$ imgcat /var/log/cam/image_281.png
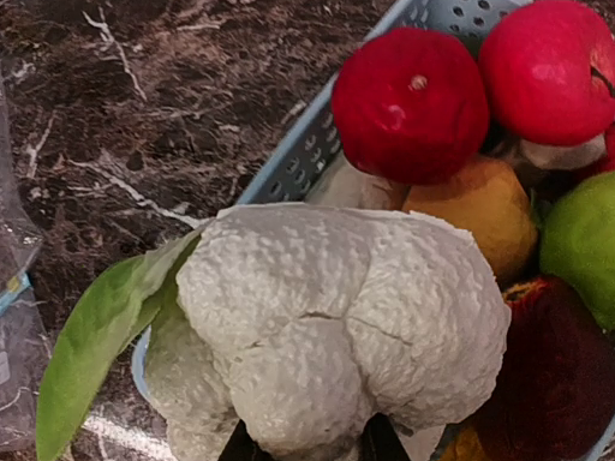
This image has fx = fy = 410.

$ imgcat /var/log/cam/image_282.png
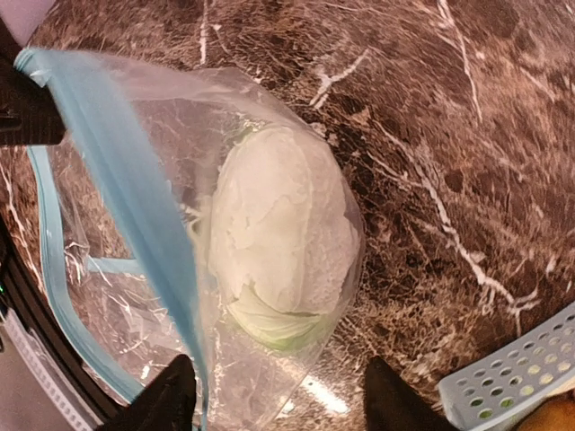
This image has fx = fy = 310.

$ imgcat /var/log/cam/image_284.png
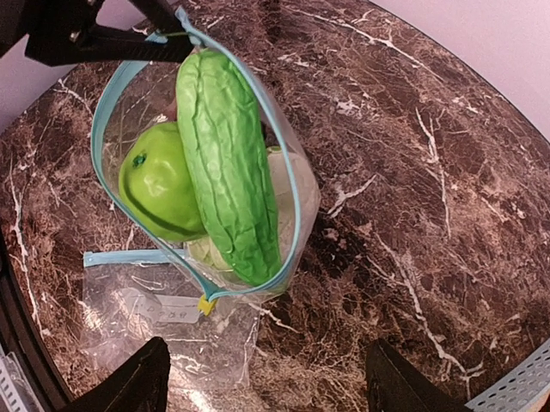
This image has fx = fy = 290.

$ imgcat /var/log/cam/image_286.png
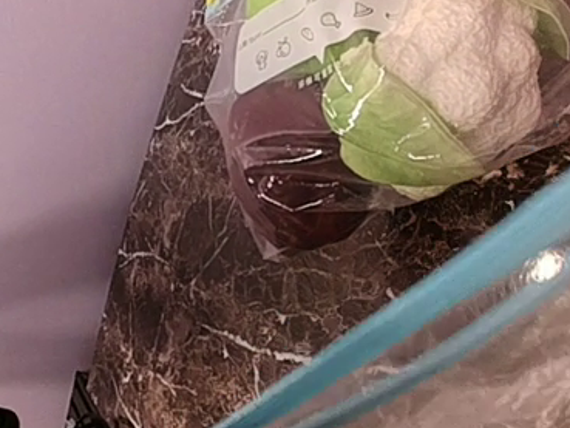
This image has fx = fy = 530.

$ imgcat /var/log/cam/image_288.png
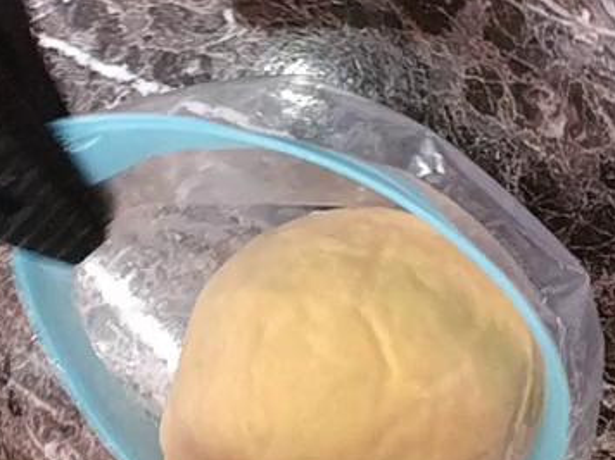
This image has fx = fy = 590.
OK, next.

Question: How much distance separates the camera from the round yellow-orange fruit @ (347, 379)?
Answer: Roughly 91 millimeters.

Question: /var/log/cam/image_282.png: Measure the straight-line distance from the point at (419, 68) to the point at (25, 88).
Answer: Roughly 250 millimeters.

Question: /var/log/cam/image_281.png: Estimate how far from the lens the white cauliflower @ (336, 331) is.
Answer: Roughly 79 millimeters.

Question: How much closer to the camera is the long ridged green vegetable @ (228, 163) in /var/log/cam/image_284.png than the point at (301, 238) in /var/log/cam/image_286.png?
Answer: 119 millimeters.

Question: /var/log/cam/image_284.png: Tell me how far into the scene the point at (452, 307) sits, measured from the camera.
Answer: Roughly 246 millimeters.

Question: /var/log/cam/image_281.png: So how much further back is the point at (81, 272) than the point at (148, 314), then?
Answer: Roughly 206 millimeters.

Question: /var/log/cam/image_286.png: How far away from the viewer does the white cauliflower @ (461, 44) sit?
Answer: Roughly 170 millimeters.

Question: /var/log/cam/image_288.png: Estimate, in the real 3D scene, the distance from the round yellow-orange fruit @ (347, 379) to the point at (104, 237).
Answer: Roughly 49 millimeters.

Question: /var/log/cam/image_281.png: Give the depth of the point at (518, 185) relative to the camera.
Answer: Roughly 180 millimeters.

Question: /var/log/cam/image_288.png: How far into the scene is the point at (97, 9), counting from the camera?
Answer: Roughly 254 millimeters.

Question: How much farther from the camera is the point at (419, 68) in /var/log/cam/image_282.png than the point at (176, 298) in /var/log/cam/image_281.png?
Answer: 119 millimeters.

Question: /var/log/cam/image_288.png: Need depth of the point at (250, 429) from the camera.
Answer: Roughly 94 millimeters.

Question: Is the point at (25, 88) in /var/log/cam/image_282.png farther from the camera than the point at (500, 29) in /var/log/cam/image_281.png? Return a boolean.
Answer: False

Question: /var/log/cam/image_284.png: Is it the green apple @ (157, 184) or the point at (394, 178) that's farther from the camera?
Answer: The point at (394, 178).

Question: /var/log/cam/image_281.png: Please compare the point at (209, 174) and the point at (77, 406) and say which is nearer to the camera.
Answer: The point at (77, 406).

